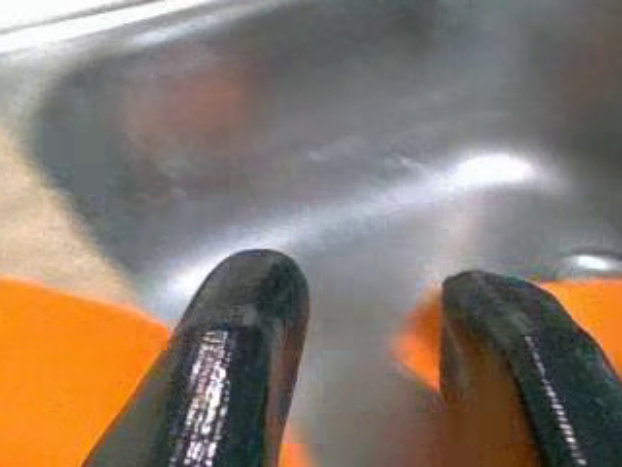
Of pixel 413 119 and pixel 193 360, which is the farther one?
pixel 413 119

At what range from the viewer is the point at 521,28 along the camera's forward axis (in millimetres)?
554

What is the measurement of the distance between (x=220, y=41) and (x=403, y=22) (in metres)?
0.138

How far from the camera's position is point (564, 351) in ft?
0.245

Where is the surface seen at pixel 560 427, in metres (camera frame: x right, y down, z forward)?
(0.021, 0.016, 0.067)

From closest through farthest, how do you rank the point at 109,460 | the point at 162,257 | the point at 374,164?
the point at 109,460 → the point at 162,257 → the point at 374,164

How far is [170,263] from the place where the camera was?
0.464m

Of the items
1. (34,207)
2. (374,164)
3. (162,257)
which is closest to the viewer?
(34,207)

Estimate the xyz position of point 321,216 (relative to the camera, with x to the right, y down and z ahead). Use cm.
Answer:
(0.7, -1.0, 53.3)

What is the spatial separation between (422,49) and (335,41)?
0.077 metres

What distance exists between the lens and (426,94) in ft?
1.810

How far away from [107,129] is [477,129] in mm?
307

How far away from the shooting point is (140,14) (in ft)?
1.342

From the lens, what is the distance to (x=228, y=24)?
0.424m

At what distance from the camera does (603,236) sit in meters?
0.572

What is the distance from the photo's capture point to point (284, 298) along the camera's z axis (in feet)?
0.294

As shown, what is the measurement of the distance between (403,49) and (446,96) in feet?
0.206

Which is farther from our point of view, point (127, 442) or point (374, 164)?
point (374, 164)

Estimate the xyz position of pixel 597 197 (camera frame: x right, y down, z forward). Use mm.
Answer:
(211, -26, 584)

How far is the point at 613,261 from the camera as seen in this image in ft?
1.823

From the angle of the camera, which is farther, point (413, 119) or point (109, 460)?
point (413, 119)

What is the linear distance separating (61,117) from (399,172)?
0.281m
